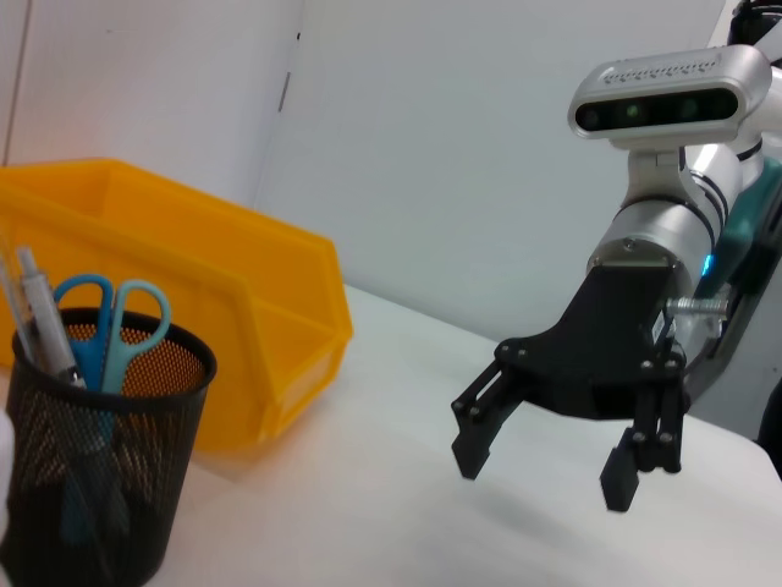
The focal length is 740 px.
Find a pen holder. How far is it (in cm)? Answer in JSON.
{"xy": [102, 459], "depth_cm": 30.0}
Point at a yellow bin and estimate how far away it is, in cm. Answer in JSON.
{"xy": [270, 274], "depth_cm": 53.1}
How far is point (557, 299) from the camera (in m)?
0.81
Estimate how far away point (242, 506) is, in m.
0.41
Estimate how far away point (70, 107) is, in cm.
50.4
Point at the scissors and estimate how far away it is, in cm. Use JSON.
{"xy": [104, 357], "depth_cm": 33.3}
